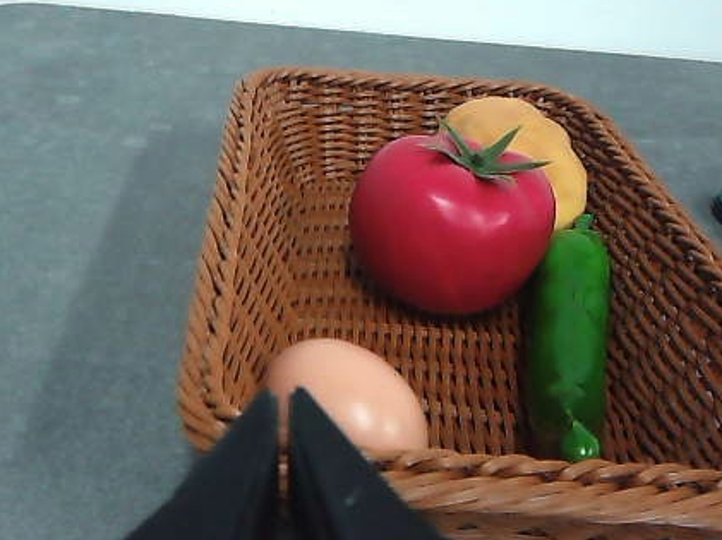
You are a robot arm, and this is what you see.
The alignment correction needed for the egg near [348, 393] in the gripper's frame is 19 mm right and 60 mm down.
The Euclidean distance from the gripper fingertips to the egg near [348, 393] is 118 mm.
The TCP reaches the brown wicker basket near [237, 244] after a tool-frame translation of 18 mm left, 34 mm down and 157 mm forward.
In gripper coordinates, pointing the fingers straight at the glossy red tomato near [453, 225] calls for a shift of 63 mm right and 32 mm down.
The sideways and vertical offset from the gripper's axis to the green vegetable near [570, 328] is 107 mm right and 68 mm down.
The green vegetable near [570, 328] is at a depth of 295 mm.
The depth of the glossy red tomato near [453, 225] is 295 mm.
